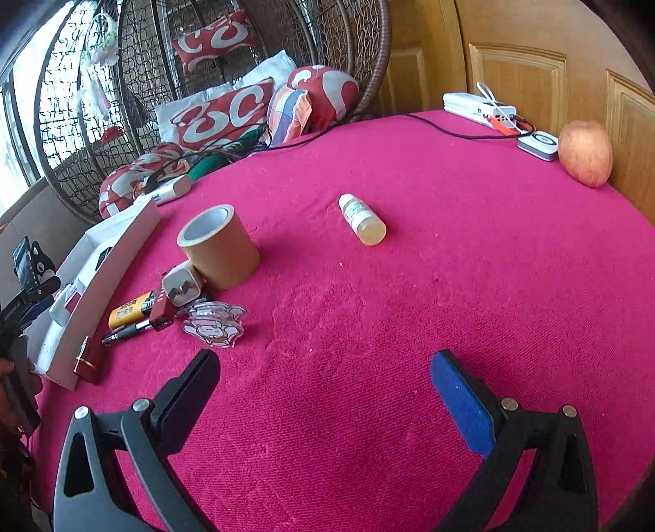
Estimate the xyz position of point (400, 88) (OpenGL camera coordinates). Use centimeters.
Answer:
(22.4, 55.6, -56.9)

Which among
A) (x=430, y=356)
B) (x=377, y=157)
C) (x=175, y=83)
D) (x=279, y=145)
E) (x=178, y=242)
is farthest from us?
(x=175, y=83)

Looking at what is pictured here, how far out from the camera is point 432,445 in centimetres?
8.6

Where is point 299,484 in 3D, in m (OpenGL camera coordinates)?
(-0.012, -0.097, -0.087)

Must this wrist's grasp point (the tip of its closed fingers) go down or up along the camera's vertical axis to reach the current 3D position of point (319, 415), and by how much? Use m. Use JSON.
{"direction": "down", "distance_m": 0.032}

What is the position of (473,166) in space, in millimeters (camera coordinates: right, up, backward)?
(165, 122, -225)

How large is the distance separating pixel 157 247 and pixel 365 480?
328 mm

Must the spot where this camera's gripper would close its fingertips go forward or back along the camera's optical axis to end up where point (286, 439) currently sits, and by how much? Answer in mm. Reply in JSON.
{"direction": "back", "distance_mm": 26}

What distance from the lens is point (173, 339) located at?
0.541 ft

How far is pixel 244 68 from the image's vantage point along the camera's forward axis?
726mm

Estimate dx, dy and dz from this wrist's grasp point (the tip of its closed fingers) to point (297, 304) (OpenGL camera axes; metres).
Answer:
(-0.019, 0.018, -0.031)

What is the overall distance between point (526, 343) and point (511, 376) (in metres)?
0.022

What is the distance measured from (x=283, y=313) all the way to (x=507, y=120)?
0.442 metres

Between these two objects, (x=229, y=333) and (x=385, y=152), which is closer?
(x=229, y=333)

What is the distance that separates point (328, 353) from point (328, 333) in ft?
0.041

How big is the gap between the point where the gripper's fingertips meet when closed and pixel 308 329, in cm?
2.0

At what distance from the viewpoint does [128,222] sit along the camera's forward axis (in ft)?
1.114

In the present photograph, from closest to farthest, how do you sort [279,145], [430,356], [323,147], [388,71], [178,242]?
1. [430,356]
2. [178,242]
3. [323,147]
4. [279,145]
5. [388,71]

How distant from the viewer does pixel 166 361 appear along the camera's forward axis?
152 mm

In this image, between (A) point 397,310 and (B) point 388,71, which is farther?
(B) point 388,71

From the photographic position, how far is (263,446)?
4.07 inches

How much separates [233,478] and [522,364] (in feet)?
0.524

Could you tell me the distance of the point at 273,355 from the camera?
13.8 cm

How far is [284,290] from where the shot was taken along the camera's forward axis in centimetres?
17.1

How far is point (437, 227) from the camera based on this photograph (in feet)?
0.574

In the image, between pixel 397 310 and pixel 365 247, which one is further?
pixel 365 247

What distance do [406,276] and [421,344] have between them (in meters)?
0.048
